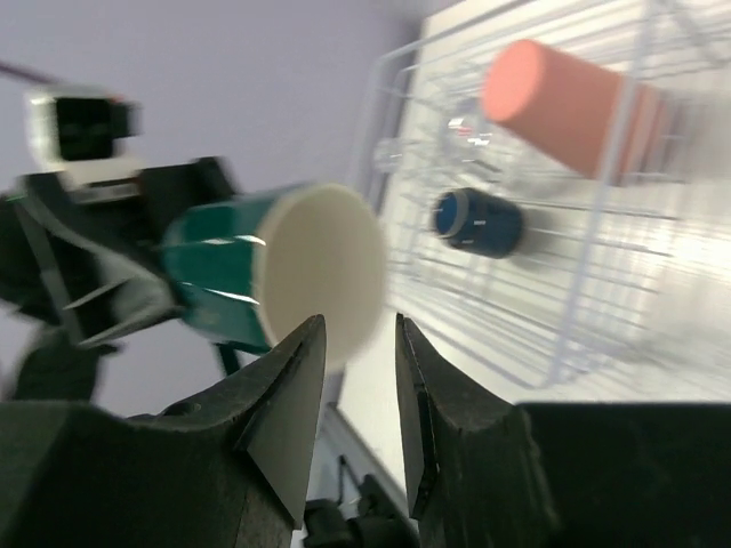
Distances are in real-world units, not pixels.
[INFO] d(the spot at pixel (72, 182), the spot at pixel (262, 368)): 251 millimeters.
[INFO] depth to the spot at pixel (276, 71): 694 millimeters.
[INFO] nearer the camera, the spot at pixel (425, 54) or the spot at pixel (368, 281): The spot at pixel (368, 281).
